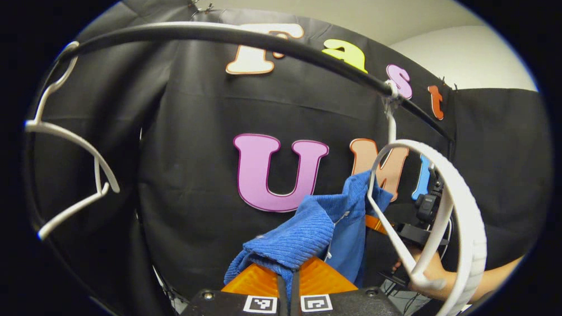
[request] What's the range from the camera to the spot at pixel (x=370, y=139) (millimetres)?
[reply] It's roughly 627 millimetres from the lens.
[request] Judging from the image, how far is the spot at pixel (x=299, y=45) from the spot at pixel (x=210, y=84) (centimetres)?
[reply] Around 51.1 centimetres.
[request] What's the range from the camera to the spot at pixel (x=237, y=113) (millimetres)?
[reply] 542 millimetres from the camera.
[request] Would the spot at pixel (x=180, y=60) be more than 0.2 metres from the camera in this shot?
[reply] Yes.
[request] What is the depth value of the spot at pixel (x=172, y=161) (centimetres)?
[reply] The camera is 48.9 centimetres from the spot at pixel (x=172, y=161).
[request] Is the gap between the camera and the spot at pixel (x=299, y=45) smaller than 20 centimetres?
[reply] Yes.
